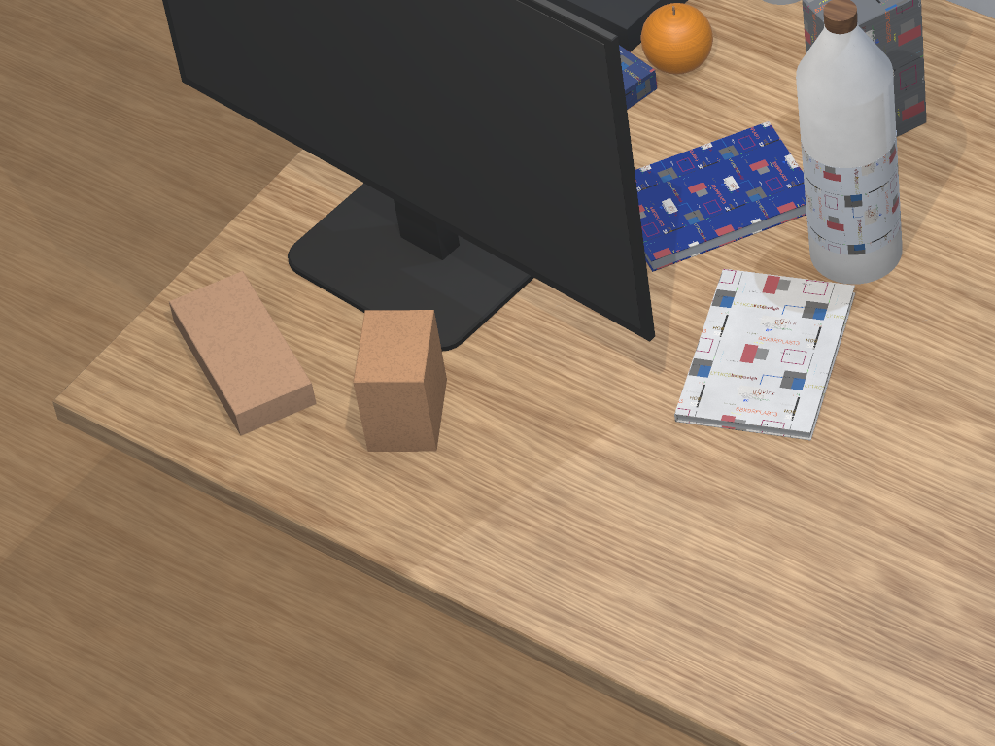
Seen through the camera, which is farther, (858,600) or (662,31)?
(662,31)

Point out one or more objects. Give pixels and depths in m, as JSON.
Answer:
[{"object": "monitor", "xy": [441, 147], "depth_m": 3.527}, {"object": "bottle", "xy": [849, 152], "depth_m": 3.487}]

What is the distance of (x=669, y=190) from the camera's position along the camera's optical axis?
145.97 inches

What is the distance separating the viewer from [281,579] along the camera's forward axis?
450.2cm

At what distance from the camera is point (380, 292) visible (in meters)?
3.667

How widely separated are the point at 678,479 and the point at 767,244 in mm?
303

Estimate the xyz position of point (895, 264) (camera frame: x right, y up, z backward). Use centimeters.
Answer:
(37.7, 10.3, -362.3)

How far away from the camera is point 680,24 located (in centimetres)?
379.2

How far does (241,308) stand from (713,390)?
0.465m

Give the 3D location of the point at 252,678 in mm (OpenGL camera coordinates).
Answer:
(-283, -352, -4407)

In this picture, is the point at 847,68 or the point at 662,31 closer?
the point at 847,68

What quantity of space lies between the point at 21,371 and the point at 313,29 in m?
1.336

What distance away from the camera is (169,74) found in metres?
5.117

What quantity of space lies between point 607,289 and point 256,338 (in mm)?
357

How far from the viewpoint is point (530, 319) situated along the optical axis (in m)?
3.635

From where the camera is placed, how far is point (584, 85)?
10.797ft

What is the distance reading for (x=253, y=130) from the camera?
16.486 ft
